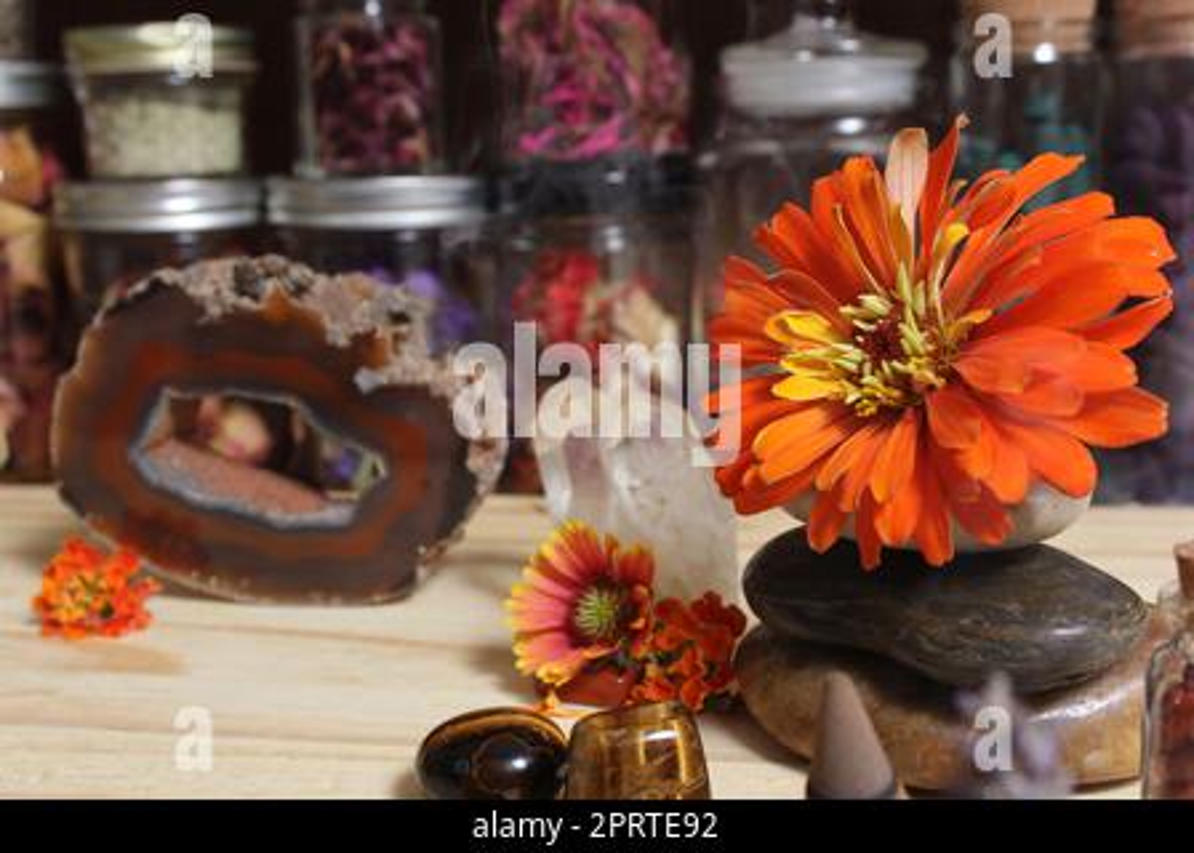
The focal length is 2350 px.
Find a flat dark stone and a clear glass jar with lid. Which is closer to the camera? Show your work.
Flat dark stone: pixel (952, 611), depth ≈ 43.1 cm
Clear glass jar with lid: pixel (595, 265), depth ≈ 60.2 cm
Comparison: 43.1 < 60.2
Closer: flat dark stone
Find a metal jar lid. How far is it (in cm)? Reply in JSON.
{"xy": [377, 203], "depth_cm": 59.9}
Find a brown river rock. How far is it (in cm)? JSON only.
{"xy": [934, 710], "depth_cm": 43.4}
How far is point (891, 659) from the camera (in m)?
0.444
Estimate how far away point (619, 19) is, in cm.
59.3
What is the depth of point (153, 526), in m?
0.533
